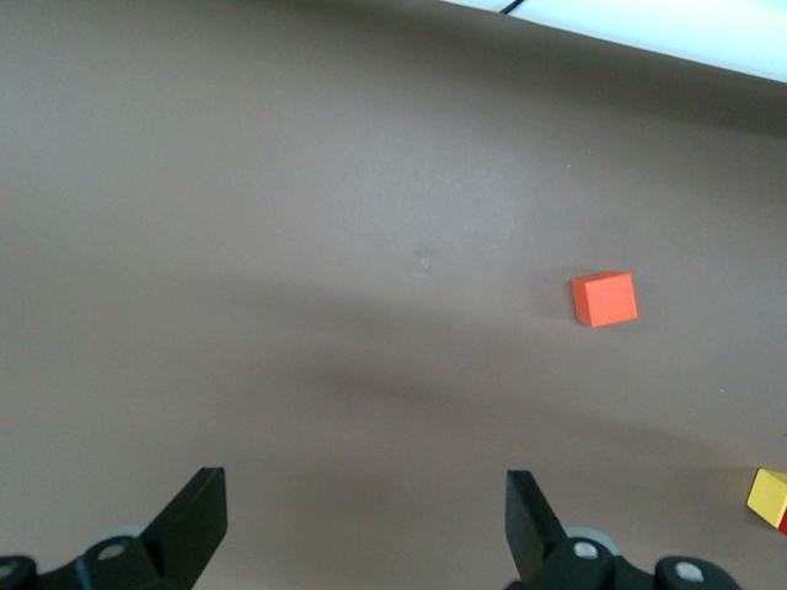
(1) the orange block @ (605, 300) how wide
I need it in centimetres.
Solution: 6.1 centimetres
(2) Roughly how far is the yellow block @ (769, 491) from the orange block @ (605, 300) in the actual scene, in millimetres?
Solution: 308 millimetres
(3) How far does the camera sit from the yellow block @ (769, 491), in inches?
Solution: 21.4 inches
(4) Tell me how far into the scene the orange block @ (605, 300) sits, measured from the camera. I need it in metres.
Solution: 0.492 metres
